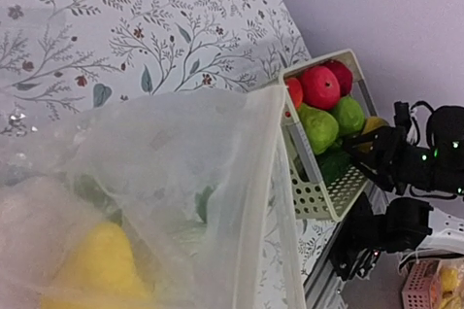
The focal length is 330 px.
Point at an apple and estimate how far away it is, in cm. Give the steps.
Pixel: (319, 84)
Opposite edges: (316, 66), (325, 110)
Size in pixels = √((325 − 316)² + (110 − 66)²) = 45 px
Actual size ≈ 7.2 cm
Depth = focal length × actual size / size in pixels = 330 × 7.2 / 45 = 52.8 cm
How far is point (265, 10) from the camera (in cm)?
53.8
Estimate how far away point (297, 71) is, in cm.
48.0
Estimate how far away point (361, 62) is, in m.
0.65
